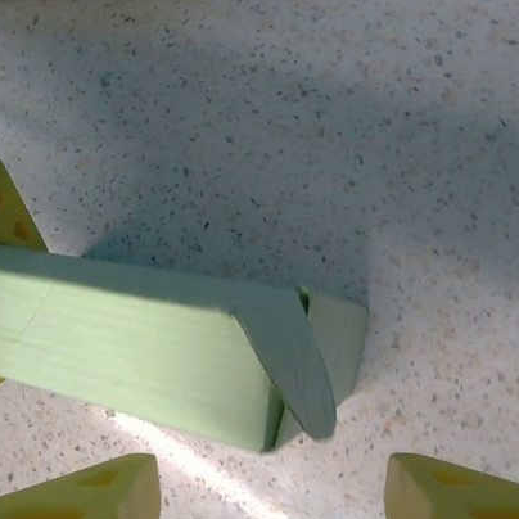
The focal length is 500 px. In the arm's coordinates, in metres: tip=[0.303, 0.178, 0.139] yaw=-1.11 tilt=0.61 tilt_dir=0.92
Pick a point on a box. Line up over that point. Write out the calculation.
Box: at (70, 344)
Spot straight below the gripper: (362, 394)
Error right in the picture ~ -0.065 m
Error up in the picture ~ 0.024 m
Picture right, in the arm's axes = (cos(yaw), sin(yaw)) = (cos(-1.11), sin(-1.11)) = (0.445, -0.896)
Picture up, in the arm's axes = (-sin(yaw), cos(yaw)) = (0.896, 0.445)
Move = error right * picture right + error up * picture up = -0.065 * (0.445, -0.896) + 0.024 * (0.896, 0.445) = (-0.007, 0.069) m
Target = tip + move = (0.303, 0.178) + (-0.007, 0.069) = (0.296, 0.247) m
Length of the move = sqrt((-0.007)**2 + 0.069**2) = 0.069 m
Lined up before moving (within 0.02 m)? 0.069 >= 0.02, so no
